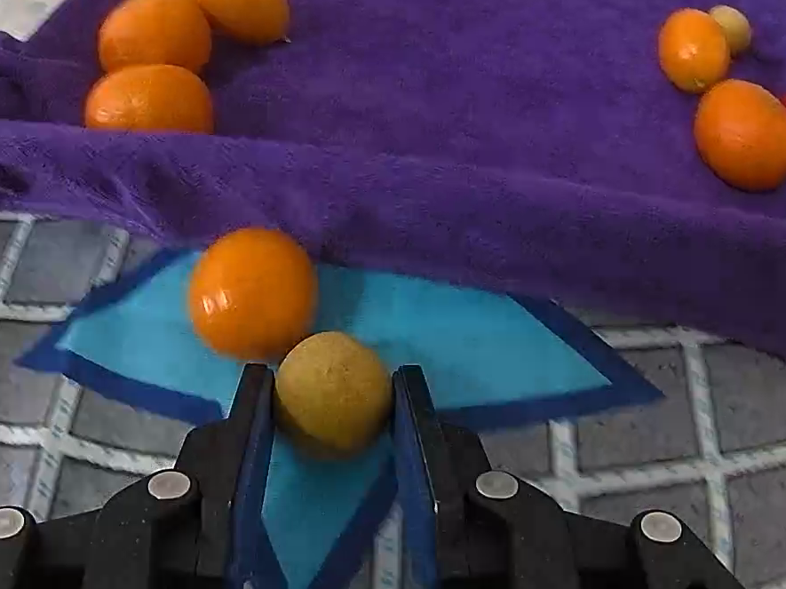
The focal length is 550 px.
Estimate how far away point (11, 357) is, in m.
0.141
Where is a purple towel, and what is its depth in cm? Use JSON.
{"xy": [455, 136], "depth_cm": 17.4}
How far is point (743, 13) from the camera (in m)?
0.203
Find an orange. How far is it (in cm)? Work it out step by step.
Position in the image: (253, 293)
Endpoints: (187, 288), (317, 301)
Apparent size = sqrt((317 - 187)^2 + (301 - 288)^2) = 131 px
Physical size ≈ 3.1 cm
Distance from the camera = focal length * physical size / apparent size = 550 * 3.1 / 131 = 13.0 cm
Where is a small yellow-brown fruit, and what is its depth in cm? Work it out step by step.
Position in the image: (332, 391)
Endpoints: (280, 364), (383, 421)
Apparent size = sqrt((383 - 280)^2 + (421 - 364)^2) = 118 px
Physical size ≈ 2.5 cm
Distance from the camera = focal length * physical size / apparent size = 550 * 2.5 / 118 = 11.7 cm
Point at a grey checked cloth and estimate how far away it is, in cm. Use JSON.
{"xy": [766, 482], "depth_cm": 10.2}
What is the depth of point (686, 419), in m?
0.117
